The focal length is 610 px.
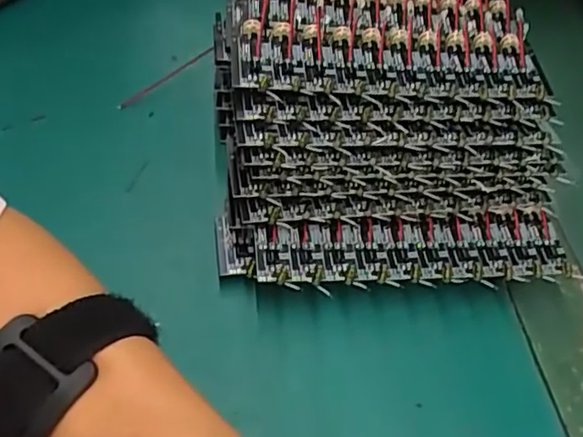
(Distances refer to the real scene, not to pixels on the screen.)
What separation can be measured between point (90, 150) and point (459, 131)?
243mm

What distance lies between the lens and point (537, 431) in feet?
0.860

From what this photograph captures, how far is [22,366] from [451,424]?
17.4 centimetres

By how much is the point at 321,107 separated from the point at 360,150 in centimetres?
2.8

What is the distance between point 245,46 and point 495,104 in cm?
13.0

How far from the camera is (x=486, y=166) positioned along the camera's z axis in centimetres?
30.4

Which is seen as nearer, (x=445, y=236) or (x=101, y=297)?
(x=101, y=297)

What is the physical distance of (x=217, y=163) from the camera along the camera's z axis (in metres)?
0.403

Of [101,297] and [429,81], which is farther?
[429,81]

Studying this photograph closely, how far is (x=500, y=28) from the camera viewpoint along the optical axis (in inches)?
13.69

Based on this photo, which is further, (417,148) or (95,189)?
(95,189)

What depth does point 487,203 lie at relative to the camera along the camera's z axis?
0.313 metres

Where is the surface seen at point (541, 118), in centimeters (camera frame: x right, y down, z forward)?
(12.9, -5.2, 30.7)

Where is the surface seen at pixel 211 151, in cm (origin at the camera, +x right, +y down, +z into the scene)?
(-5.1, -4.3, 39.3)

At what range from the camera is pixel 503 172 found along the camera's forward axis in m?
0.306

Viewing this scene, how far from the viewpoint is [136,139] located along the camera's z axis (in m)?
0.389

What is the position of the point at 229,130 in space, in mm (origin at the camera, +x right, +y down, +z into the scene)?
(-36, -52, 358)

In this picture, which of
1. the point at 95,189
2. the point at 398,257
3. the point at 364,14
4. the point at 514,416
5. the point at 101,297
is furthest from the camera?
the point at 95,189

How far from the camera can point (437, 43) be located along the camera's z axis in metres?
0.321

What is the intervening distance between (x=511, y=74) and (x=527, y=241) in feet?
0.288

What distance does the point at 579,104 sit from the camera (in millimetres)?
831

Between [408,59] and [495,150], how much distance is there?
0.065 metres

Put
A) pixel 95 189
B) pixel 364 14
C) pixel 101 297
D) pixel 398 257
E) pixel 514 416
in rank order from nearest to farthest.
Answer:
pixel 101 297, pixel 514 416, pixel 398 257, pixel 364 14, pixel 95 189
